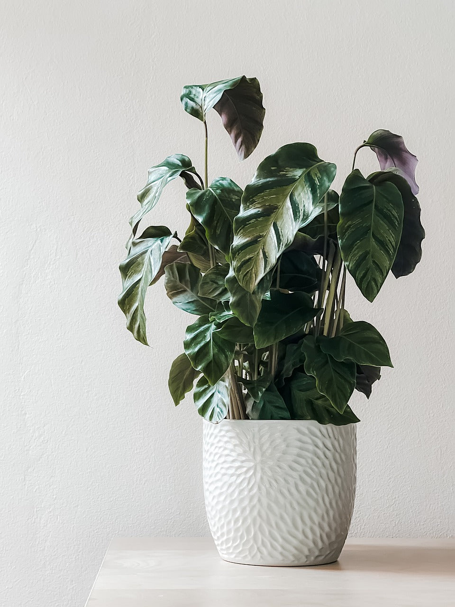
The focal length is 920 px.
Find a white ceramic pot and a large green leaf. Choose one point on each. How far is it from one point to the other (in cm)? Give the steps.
White ceramic pot: pixel (278, 490), depth ≈ 98.3 cm
Large green leaf: pixel (277, 208), depth ≈ 89.4 cm
Difference across the image ≈ 29.1 cm
Depth difference = 98.3 − 89.4 = 8.9 cm
Total distance = √(difference across the image² + depth difference²) = √(29.1² + 8.9²) = 30.4 cm
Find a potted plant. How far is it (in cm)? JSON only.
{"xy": [275, 323], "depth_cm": 95.8}
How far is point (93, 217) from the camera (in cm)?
129.7
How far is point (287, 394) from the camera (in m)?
1.031
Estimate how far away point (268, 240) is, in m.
0.882
